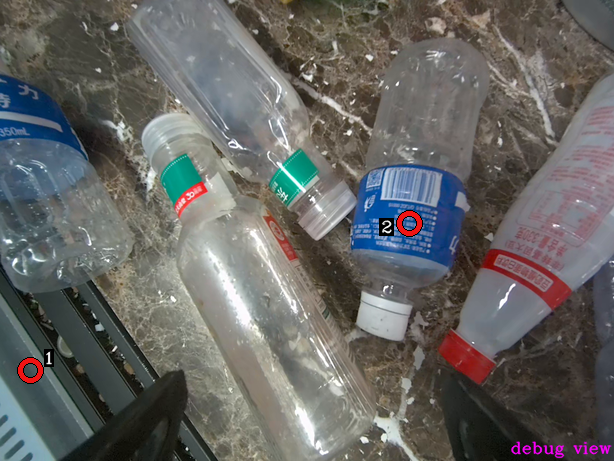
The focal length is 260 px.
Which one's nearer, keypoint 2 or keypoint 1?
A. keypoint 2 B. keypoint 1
A
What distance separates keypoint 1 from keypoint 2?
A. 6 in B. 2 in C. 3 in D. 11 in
D
